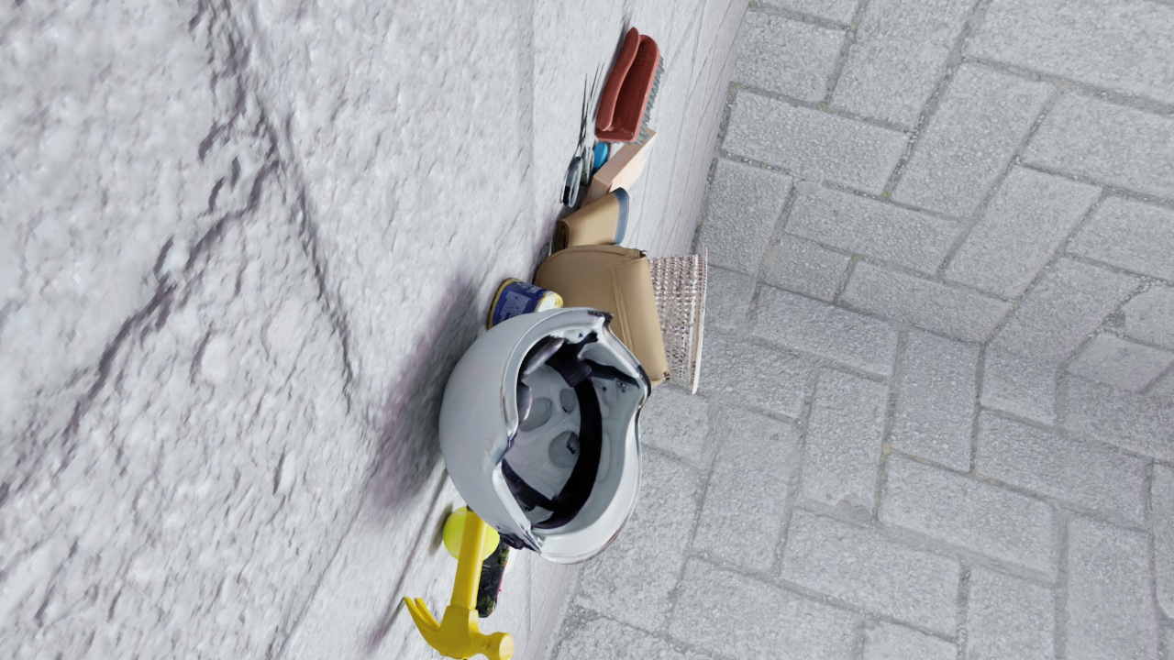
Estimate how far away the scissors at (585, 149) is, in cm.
103.2
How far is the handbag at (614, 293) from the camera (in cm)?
104.4
